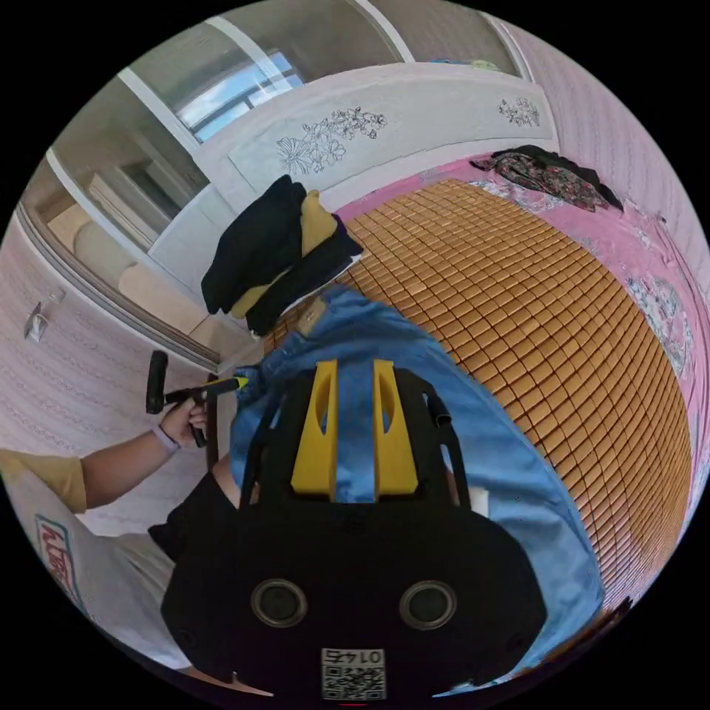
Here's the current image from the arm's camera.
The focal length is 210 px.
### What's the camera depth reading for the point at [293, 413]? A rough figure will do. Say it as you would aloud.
eight centimetres

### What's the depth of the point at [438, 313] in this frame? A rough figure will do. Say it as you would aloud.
thirty-one centimetres

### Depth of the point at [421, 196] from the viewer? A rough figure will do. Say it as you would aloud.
fifty centimetres

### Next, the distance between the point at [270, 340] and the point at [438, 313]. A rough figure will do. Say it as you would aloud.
thirty-eight centimetres

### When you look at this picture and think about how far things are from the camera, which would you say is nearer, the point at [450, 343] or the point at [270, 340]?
the point at [450, 343]

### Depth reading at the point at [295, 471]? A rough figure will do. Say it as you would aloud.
six centimetres

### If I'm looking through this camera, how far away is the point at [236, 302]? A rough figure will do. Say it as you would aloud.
forty-one centimetres

